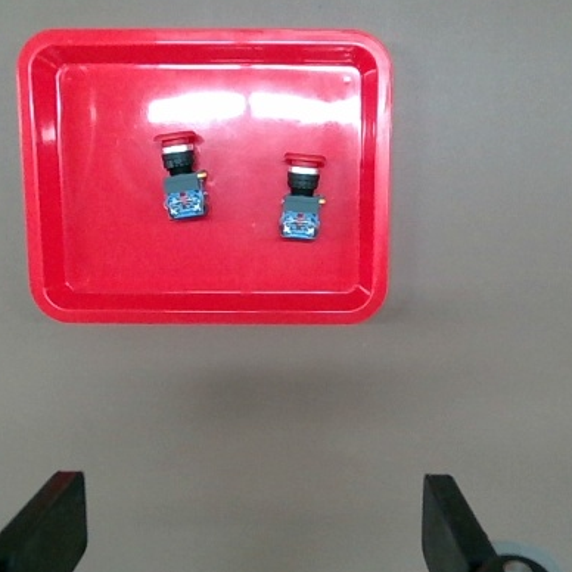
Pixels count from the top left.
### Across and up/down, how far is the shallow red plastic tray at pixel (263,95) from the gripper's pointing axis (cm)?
1.7 cm to the left, then 19.2 cm up.

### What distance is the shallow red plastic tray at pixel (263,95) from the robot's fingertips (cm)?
43.1 cm.

